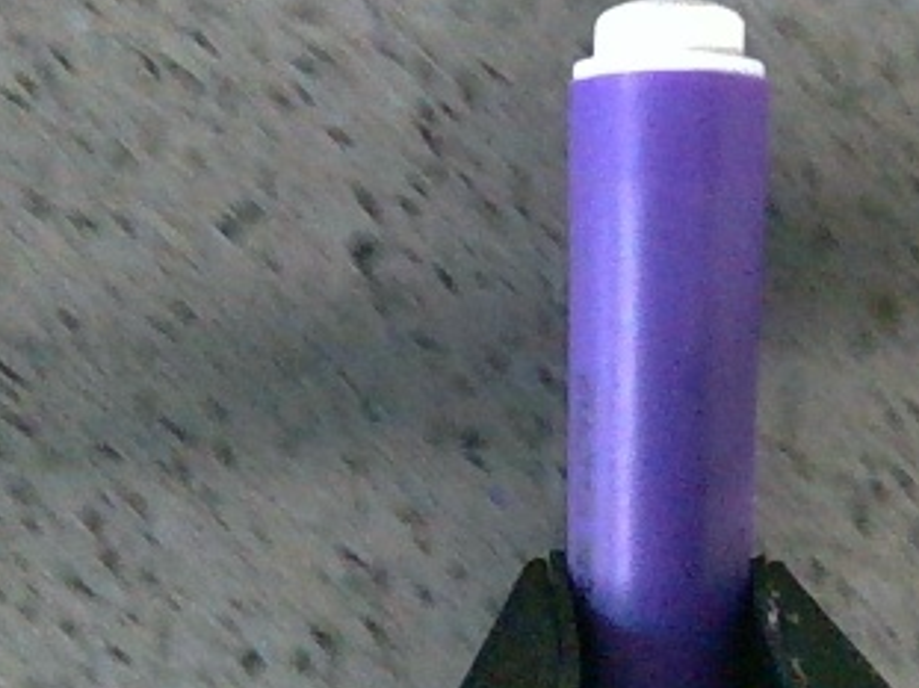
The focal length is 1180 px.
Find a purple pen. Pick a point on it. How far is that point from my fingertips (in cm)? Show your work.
Where the fingertips would meet: at (640, 608), depth: about 10.2 cm
Purple pen: at (666, 90), depth: about 8.4 cm
Forward = object depth - fingertip depth = 8.4 - 10.2 = -1.8 cm
Right of the fingertips: about 0.0 cm
Down from the fingertips: about -4.1 cm
Total distance = sqrt(forward^2 + right^2 + down^2) = sqrt((-1.8)^2 + 0.0^2 + (-4.1)^2) = 4.5 cm
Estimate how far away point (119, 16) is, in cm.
9.9
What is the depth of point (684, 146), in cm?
8.5
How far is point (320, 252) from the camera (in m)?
0.10
